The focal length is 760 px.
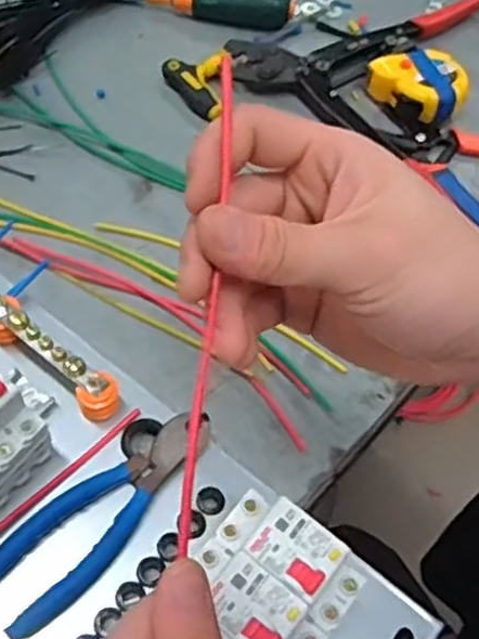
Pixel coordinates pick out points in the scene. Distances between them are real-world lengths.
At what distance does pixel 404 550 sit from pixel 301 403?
0.44 metres

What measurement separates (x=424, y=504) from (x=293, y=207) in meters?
0.74

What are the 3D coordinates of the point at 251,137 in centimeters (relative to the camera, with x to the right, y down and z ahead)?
(0.5, -6.9, 28.9)

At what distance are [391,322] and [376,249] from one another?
0.090 feet

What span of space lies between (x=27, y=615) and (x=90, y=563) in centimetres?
4.2

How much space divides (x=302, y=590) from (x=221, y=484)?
0.11m

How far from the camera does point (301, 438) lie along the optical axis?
1.636 ft

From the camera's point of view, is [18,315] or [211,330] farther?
[18,315]

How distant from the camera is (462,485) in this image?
95.1 centimetres

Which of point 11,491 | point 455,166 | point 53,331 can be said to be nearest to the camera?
point 11,491

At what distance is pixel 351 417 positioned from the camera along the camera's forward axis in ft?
1.65

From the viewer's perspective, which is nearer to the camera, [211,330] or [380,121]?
[211,330]

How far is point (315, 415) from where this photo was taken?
50.5 cm

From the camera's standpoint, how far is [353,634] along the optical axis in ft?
1.41

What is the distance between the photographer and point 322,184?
294 mm

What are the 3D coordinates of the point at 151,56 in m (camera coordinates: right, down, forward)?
(-0.079, -0.235, 0.676)

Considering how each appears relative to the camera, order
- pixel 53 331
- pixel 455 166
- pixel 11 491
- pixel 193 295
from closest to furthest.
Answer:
1. pixel 193 295
2. pixel 11 491
3. pixel 53 331
4. pixel 455 166

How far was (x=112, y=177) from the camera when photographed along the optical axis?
597 millimetres

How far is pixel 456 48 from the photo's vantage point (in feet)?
2.37

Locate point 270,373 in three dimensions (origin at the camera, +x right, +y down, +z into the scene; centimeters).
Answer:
(2.1, 3.7, 51.8)

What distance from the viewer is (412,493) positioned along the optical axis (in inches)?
37.73

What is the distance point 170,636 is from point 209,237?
5.29 inches

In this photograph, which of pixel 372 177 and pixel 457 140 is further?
pixel 457 140
